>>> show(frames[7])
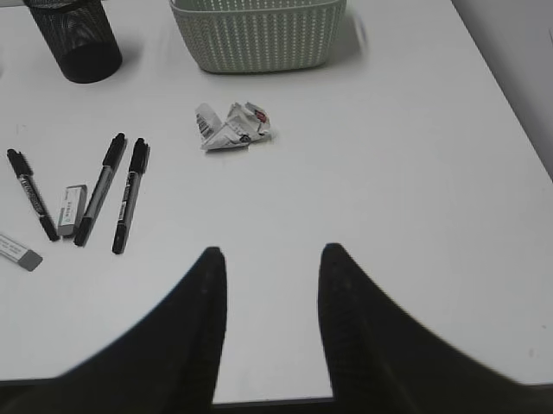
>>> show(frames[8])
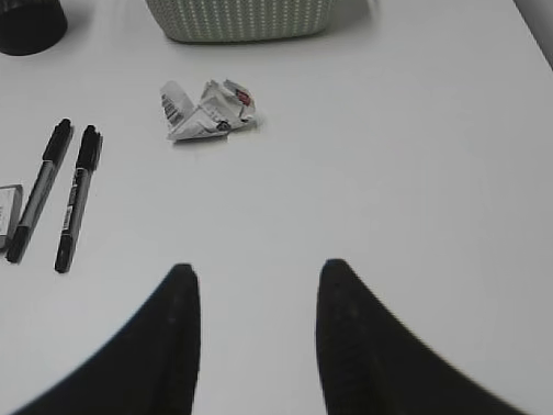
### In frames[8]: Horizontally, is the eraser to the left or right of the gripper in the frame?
Left

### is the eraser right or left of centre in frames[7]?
Left

